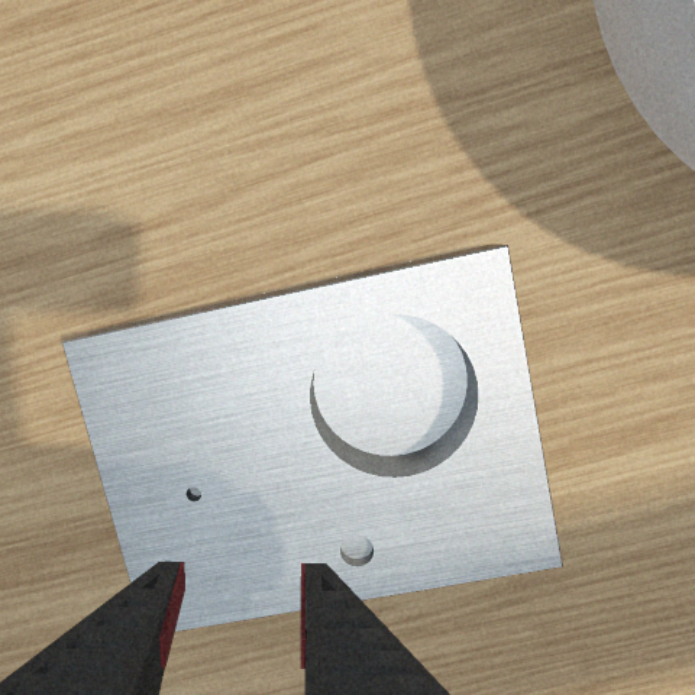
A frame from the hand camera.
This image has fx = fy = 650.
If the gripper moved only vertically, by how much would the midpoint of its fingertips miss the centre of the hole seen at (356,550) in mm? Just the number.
31
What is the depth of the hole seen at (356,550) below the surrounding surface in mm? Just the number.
4
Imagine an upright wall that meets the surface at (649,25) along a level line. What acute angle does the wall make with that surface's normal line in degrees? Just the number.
86
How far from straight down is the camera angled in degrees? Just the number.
10
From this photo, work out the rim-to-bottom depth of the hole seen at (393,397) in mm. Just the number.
18
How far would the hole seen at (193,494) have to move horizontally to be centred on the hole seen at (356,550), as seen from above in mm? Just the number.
50
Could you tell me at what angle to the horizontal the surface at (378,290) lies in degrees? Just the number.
0
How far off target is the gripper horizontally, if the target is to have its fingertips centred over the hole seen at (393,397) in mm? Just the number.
43
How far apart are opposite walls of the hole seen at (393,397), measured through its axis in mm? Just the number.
47
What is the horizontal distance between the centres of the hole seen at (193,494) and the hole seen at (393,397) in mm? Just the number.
64
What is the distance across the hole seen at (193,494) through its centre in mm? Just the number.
4
